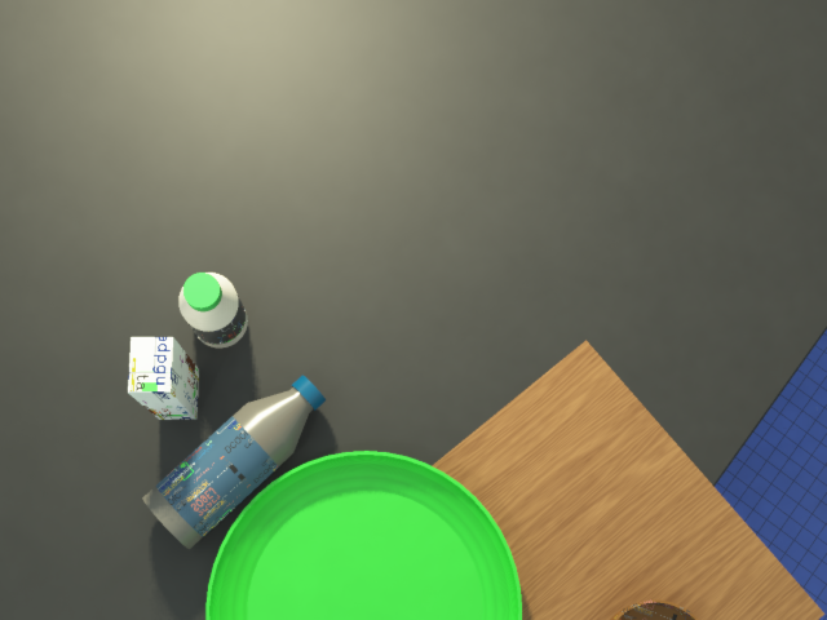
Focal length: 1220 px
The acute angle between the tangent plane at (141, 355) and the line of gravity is 90°.
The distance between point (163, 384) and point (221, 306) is 0.091 m.
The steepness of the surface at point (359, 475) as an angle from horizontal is 35°.
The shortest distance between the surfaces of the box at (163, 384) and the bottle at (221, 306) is 0.023 m.
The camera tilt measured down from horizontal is 75°.
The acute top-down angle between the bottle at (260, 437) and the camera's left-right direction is 44°.
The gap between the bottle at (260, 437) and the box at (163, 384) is 0.027 m.
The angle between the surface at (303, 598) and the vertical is 90°.
